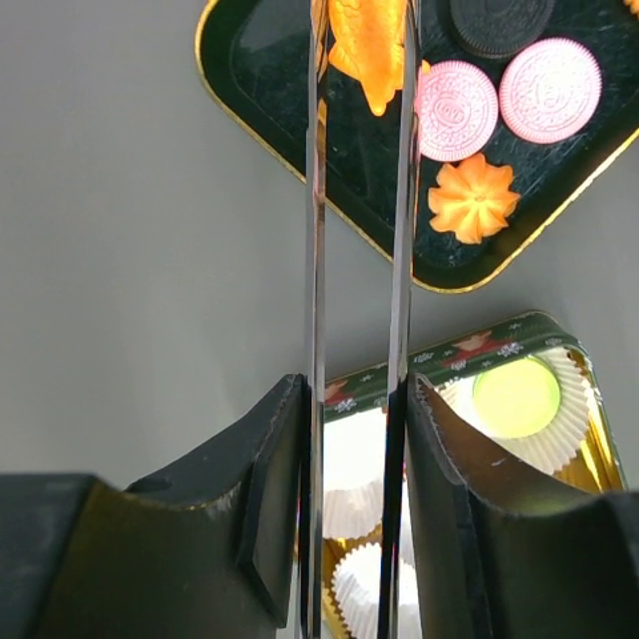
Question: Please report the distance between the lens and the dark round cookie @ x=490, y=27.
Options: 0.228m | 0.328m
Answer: 0.228m

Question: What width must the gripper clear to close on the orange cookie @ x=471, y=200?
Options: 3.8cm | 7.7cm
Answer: 3.8cm

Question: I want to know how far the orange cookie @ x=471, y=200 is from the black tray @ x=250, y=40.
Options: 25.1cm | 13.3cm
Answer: 13.3cm

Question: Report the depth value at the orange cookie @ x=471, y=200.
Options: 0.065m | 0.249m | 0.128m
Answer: 0.249m

